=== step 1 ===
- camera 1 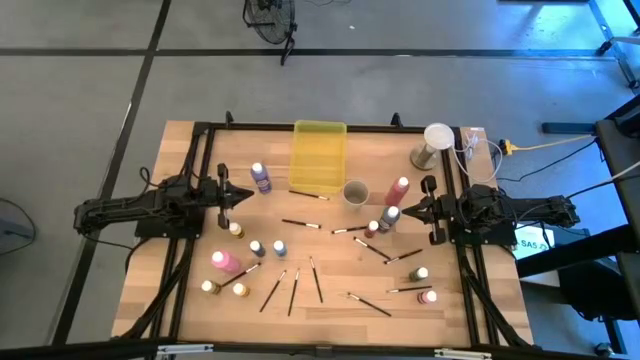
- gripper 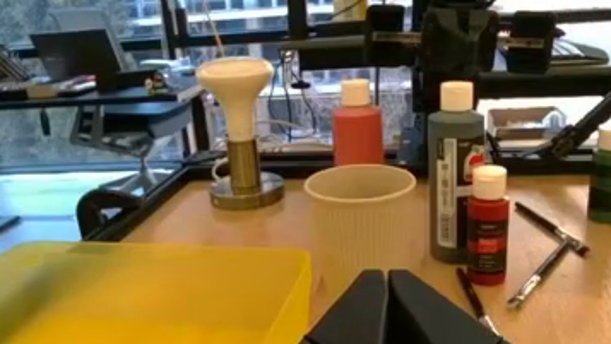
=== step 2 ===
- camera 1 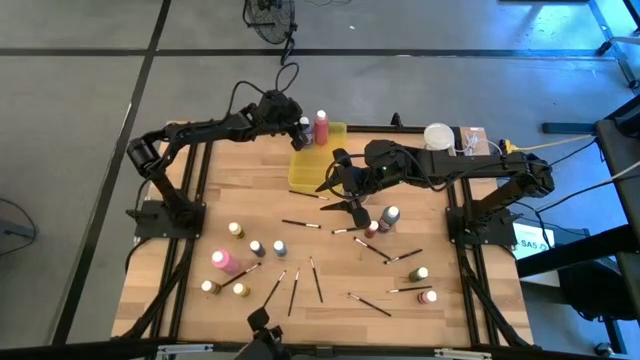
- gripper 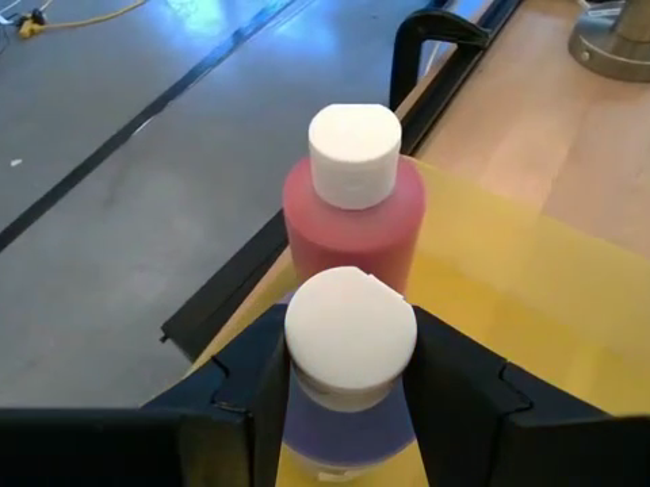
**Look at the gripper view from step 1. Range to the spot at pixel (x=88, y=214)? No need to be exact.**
27in.

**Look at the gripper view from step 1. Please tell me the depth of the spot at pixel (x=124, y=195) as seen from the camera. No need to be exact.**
26in.

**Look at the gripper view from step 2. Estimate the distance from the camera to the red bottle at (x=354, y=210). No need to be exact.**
5in.

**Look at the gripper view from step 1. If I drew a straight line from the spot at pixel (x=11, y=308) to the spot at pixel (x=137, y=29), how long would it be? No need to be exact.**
135in.

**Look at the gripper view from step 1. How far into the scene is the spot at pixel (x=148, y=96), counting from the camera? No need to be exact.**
79in.

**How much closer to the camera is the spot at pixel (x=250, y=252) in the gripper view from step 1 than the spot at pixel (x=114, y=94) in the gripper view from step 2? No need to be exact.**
54in.

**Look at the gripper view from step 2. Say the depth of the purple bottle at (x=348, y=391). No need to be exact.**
3in.

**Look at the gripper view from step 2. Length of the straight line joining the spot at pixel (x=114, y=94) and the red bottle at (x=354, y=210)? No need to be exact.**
78in.

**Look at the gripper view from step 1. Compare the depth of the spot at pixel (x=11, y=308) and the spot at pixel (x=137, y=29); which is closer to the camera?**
The spot at pixel (x=11, y=308).

